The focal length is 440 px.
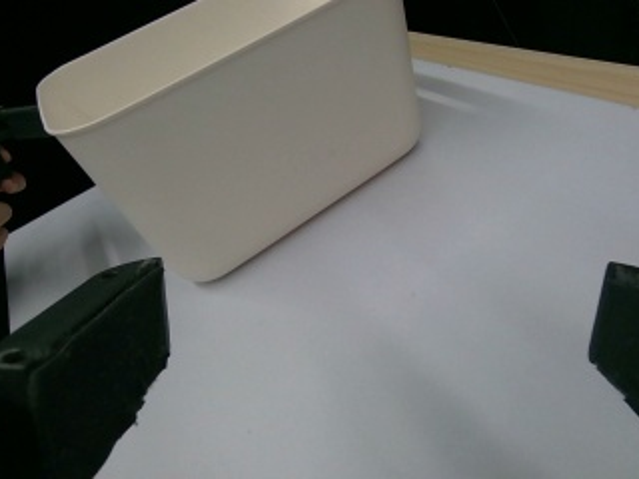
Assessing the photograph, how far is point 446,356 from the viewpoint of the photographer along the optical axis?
0.769 ft

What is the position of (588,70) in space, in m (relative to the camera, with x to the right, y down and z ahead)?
(0.247, -0.155, 0.387)

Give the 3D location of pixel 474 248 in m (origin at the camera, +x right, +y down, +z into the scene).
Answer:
(0.101, 0.006, 0.280)

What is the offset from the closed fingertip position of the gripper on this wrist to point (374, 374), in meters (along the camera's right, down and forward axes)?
(0.018, 0.069, 0.130)

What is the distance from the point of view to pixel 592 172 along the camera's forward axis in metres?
0.291

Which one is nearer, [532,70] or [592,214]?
[592,214]

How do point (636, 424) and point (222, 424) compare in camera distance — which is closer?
point (636, 424)

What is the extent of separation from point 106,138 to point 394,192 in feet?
0.676

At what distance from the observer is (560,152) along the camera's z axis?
0.315 m

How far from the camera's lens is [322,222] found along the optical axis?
349 mm

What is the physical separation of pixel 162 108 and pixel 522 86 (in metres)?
0.315

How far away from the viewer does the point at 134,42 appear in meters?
0.380

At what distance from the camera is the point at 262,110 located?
27.6 centimetres

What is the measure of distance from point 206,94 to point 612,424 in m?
0.264

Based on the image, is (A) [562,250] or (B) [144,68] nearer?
(A) [562,250]

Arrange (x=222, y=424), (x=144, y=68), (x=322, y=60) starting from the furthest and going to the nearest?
(x=144, y=68) > (x=322, y=60) > (x=222, y=424)

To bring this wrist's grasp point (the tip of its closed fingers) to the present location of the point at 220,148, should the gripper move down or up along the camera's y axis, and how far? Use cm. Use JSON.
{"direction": "up", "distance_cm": 6.4}

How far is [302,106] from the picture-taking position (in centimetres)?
29.0

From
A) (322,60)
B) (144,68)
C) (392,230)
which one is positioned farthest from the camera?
(144,68)

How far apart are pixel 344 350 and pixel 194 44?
0.316m

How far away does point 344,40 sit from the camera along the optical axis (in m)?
0.283

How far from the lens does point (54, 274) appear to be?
422 millimetres

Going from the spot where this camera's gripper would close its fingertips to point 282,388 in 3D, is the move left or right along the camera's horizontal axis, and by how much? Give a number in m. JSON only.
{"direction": "left", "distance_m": 0.034}

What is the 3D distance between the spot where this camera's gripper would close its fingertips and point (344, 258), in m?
0.202

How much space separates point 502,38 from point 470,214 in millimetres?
1075

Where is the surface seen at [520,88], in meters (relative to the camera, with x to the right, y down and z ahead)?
(0.183, -0.137, 0.387)

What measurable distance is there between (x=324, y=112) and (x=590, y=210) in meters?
0.185
